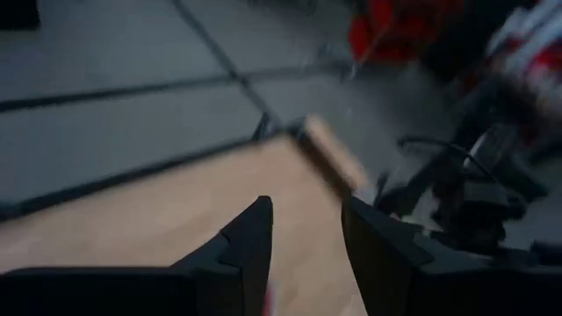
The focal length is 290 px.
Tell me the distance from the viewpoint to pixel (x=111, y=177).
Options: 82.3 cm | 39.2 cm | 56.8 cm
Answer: 56.8 cm
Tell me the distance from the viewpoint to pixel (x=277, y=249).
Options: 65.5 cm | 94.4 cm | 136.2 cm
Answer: 65.5 cm
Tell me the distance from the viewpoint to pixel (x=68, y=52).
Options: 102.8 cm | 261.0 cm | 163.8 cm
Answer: 163.8 cm
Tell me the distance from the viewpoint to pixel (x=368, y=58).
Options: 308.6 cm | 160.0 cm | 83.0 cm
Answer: 308.6 cm
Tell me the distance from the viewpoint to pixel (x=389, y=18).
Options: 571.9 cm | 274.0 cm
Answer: 274.0 cm
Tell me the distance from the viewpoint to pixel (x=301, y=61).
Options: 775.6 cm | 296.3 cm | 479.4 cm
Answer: 296.3 cm
